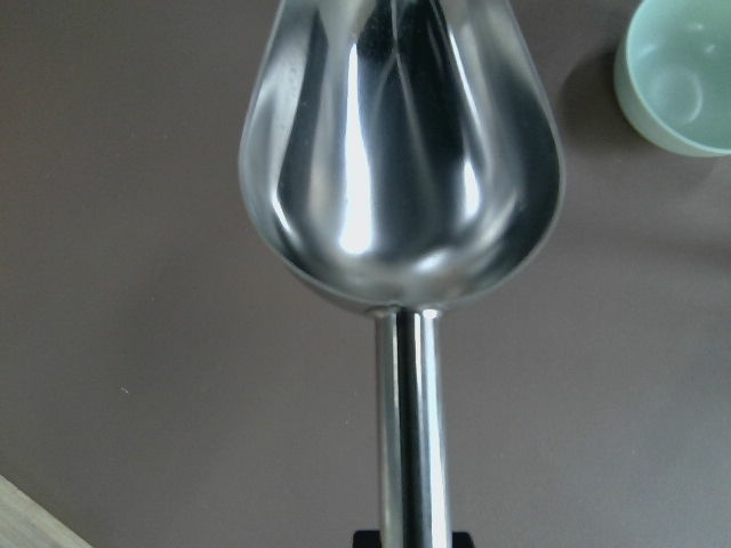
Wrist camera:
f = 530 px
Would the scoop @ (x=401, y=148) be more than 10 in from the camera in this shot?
Nope
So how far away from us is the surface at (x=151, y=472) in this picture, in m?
Depth: 0.364 m.
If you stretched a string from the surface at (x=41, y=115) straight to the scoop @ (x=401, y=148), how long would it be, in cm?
About 36.9 cm.
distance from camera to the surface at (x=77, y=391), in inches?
Depth: 14.5 in.
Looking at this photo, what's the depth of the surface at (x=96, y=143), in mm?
It's about 395 mm away.
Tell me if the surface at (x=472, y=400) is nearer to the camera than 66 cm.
Yep
